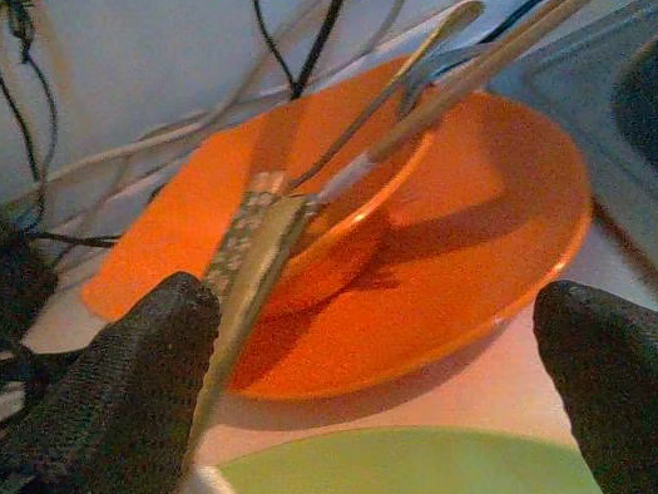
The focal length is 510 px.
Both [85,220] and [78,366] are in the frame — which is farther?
[85,220]

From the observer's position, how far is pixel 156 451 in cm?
7.3

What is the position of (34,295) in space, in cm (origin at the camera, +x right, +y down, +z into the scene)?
(-25.1, 4.1, 43.2)

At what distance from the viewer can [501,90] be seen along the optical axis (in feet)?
1.066

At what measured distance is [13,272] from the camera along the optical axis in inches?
16.78

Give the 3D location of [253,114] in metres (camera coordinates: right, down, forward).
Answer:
(-0.058, -0.102, 0.397)

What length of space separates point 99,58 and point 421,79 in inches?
10.26

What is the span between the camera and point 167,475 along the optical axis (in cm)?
7.8

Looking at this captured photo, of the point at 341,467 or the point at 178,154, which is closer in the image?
the point at 341,467

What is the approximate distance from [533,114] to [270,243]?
0.165 meters

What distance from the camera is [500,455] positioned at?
0.142 metres

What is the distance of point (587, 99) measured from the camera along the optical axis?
27.7cm

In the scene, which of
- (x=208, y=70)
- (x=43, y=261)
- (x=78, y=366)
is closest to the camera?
(x=78, y=366)

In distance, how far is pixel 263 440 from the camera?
199 millimetres

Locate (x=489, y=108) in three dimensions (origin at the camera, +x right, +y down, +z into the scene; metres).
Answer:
(0.088, -0.076, 0.281)

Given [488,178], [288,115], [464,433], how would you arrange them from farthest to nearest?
[288,115] → [488,178] → [464,433]

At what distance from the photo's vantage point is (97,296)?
0.791ft

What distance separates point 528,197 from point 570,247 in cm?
5.5

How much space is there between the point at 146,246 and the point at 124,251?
0.011m

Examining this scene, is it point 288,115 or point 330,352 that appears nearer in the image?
point 330,352

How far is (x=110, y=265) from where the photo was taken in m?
0.268

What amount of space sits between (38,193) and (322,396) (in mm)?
379

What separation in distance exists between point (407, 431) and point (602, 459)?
9.1 cm
